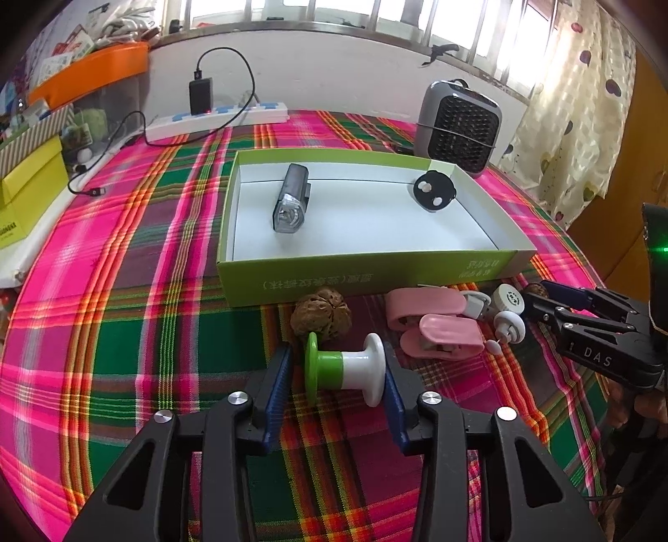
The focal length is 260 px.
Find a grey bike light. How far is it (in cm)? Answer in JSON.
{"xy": [291, 203], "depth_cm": 16.3}
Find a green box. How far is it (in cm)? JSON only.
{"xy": [368, 279], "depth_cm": 14.3}
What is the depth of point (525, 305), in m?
0.157
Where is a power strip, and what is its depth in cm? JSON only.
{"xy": [217, 119], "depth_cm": 32.6}
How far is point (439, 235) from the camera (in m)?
0.210
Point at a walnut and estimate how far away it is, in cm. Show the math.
Location: (321, 314)
Endpoints: (292, 332), (346, 304)
Size in pixels = √((346 - 292)² + (332 - 304)²) = 61 px
Physical size ≈ 3.0 cm
Distance from the camera = focal length · physical size / size in pixels = 260 · 3.0 / 61 = 12.8 cm
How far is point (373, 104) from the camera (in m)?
0.502
